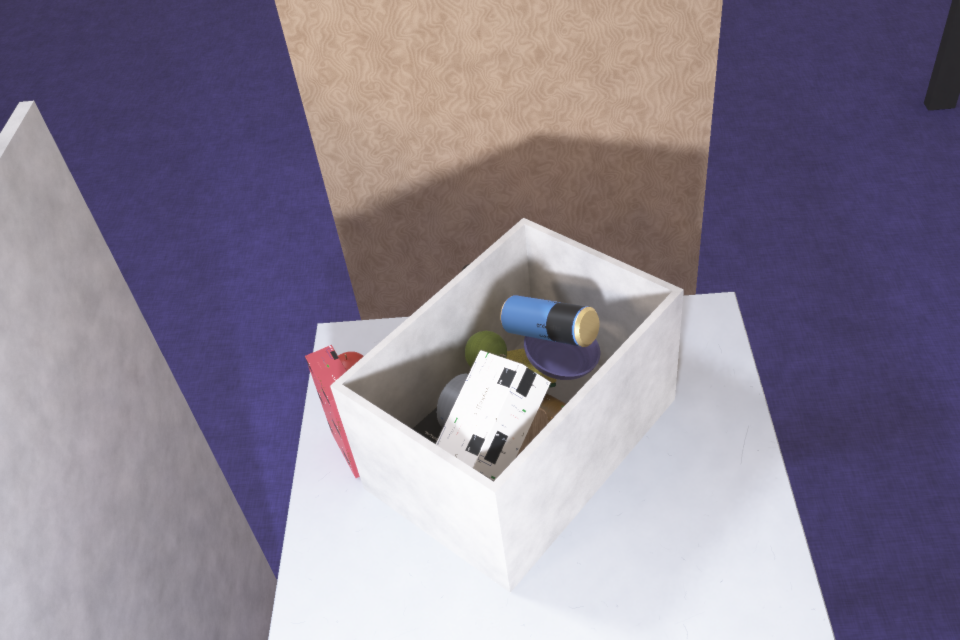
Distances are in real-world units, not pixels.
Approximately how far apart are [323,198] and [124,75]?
55.30 inches

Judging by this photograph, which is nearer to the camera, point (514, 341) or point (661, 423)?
point (661, 423)

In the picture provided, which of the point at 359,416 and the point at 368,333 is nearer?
the point at 359,416

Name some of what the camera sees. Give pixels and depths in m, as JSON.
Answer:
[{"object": "can", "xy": [550, 320], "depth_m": 1.223}, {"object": "box", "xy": [493, 414], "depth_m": 1.074}]

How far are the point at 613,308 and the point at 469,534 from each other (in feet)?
1.236

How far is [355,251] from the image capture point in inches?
71.85

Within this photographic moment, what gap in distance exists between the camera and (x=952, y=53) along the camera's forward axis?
10.378 feet

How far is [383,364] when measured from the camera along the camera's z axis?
118.6 centimetres

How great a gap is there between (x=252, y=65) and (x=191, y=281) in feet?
4.469

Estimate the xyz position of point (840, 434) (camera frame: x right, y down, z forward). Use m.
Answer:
(0.927, 0.294, 2.403)

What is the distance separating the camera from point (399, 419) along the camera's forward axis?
126.9 centimetres

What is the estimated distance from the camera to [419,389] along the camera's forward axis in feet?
4.190

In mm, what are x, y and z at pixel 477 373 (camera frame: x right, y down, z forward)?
(-3, 64, 1118)

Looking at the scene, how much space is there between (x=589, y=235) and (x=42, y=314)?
0.987 m

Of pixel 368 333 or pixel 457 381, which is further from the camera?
pixel 368 333

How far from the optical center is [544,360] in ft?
4.281

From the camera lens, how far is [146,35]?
4.320 metres

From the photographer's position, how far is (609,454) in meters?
1.230
